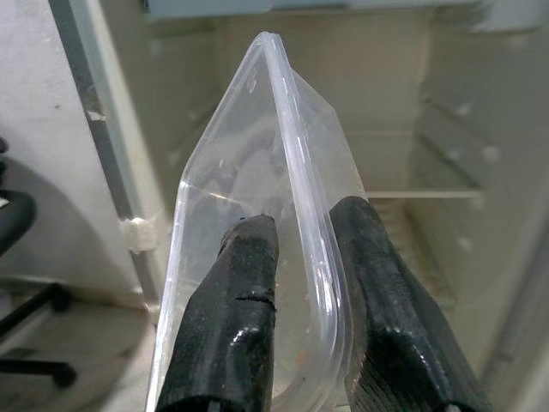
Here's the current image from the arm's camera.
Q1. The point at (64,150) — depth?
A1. 0.878 m

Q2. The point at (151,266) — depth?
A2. 0.400 m

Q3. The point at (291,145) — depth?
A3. 0.097 m

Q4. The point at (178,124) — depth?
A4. 0.433 m

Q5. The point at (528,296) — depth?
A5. 0.352 m

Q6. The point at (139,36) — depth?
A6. 0.332 m

